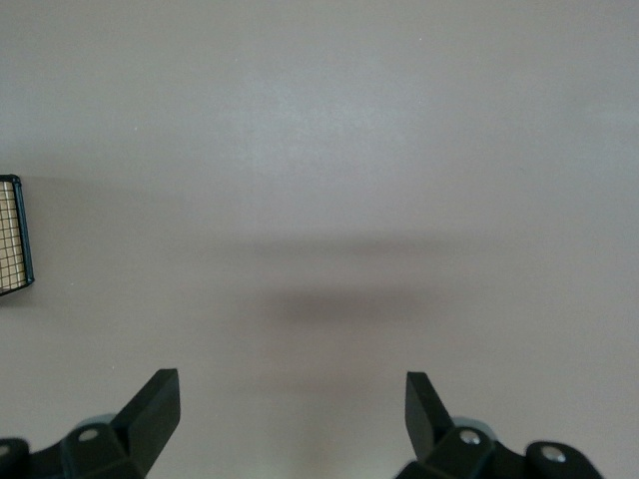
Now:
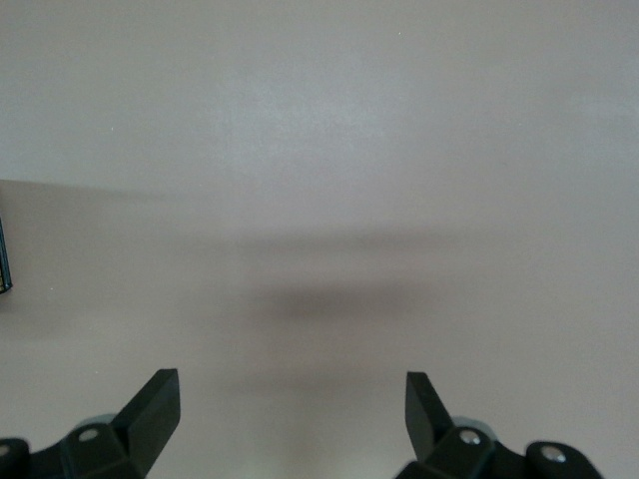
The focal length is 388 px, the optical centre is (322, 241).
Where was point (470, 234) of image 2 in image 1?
[487, 239]
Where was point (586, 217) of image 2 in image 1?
[604, 224]
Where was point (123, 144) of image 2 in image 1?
[146, 143]
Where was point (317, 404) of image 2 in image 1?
[329, 406]
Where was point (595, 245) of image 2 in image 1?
[613, 253]
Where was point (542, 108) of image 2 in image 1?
[561, 115]
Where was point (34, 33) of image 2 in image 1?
[64, 35]
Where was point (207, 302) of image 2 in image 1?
[223, 301]
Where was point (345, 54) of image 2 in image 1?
[366, 59]
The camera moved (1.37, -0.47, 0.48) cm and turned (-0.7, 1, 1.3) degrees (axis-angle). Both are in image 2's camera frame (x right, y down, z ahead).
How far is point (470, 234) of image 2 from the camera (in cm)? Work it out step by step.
Match in image 1: (487, 239)
Lens distortion: small
Corrected for the turn = (487, 239) rotated by (0.7, -1, -1.3) degrees = (479, 231)
Disparity in x = 479 - 470 = 9 px, too small to triangulate
Depth ~ 53.8 cm
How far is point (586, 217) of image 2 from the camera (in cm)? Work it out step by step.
Match in image 1: (604, 224)
Lens distortion: small
Corrected for the turn = (604, 224) rotated by (0.7, -1, -1.3) degrees = (593, 213)
Disparity in x = 593 - 586 = 7 px, too small to triangulate
Depth ~ 53.6 cm
